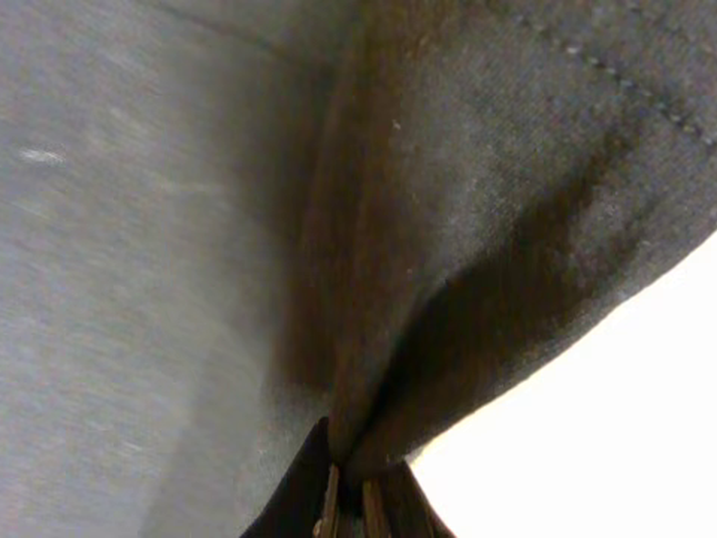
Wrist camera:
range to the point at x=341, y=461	3.0 in
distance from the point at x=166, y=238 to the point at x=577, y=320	3.8 in
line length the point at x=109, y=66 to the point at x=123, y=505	5.5 in
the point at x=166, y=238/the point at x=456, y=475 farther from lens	the point at x=456, y=475
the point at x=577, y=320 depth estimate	4.4 in
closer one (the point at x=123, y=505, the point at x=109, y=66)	the point at x=109, y=66
